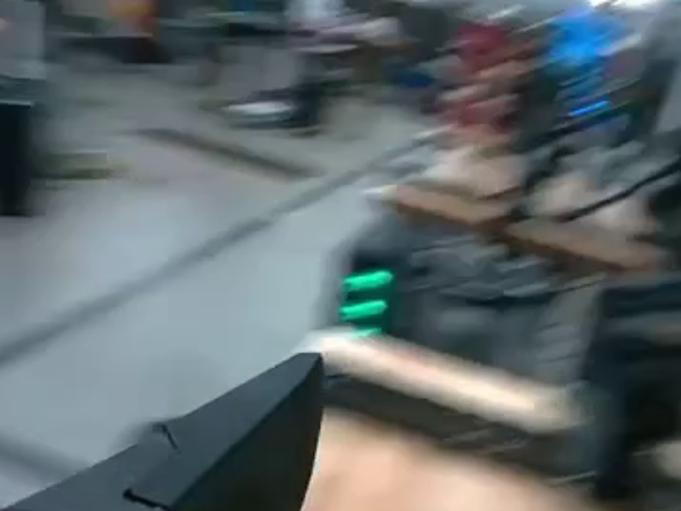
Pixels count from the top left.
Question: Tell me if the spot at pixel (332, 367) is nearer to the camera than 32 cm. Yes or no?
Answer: no

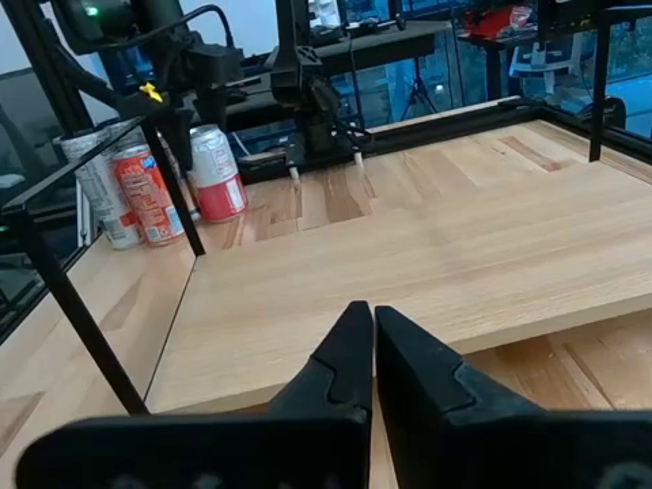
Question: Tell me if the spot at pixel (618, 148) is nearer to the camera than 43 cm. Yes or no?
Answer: no

